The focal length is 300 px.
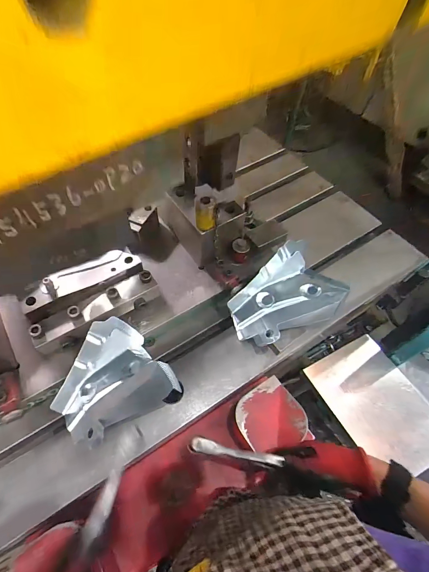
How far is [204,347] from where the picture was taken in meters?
0.620

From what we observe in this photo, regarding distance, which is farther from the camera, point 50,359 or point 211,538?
point 50,359

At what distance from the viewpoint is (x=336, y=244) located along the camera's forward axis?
93.1cm

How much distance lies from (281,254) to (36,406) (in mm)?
556

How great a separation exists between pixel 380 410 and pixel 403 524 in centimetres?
48.6

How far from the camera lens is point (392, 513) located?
37.4 centimetres

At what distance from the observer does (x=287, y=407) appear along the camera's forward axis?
0.538 metres

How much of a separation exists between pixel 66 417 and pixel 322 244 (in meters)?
0.831

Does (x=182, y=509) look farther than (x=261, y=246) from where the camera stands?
No

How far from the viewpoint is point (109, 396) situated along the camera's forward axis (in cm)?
47.2

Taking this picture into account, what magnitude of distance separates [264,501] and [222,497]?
98mm

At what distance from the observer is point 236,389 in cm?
57.5

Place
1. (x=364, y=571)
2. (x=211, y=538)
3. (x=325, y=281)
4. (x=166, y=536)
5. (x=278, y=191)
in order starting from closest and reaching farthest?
(x=364, y=571) → (x=211, y=538) → (x=166, y=536) → (x=325, y=281) → (x=278, y=191)

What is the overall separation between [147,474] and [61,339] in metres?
0.302

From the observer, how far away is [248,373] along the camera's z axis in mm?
596

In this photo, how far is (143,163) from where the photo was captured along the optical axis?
14.55 inches

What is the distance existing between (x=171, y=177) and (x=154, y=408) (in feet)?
1.316

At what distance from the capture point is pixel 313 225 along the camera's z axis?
0.962 m

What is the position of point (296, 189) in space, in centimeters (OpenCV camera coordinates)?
(21.4, -25.3, 84.6)

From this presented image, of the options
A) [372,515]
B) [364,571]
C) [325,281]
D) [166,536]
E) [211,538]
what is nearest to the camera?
[364,571]

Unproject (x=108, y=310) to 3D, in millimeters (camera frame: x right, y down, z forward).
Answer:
(-211, 48, 567)

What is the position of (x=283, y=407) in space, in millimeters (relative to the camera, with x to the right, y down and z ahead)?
(125, 224, 541)
